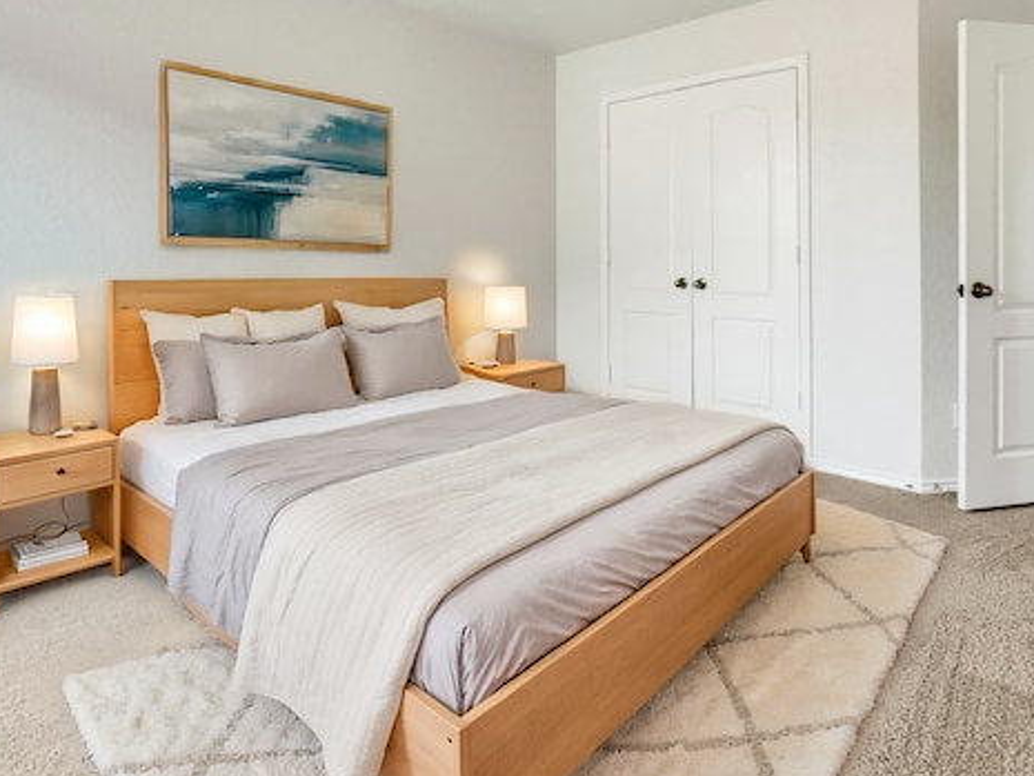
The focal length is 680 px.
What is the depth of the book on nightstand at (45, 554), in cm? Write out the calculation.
Edge pixels: (12, 559), (87, 541)
Actual span ≈ 27.6 cm
Apparent span = √((87 - 12)² + (559 - 541)²) = 77 px
Depth = focal length × actual span / apparent span = 680 × 27.6 / 77 = 243.7 cm
